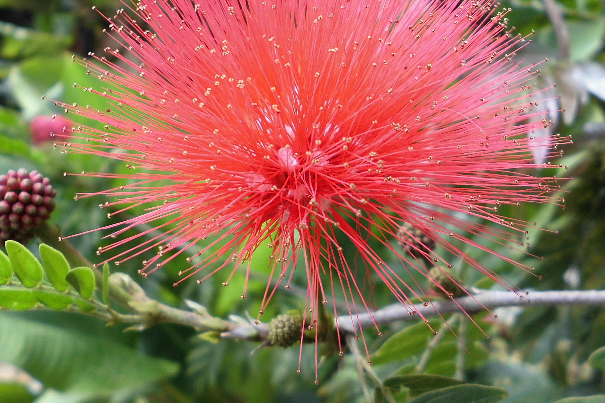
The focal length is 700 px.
In the actual world, the round flower bud seen at (17, 206) is how far from the red flower stamen seen at (315, 110)? In mm, please.
42
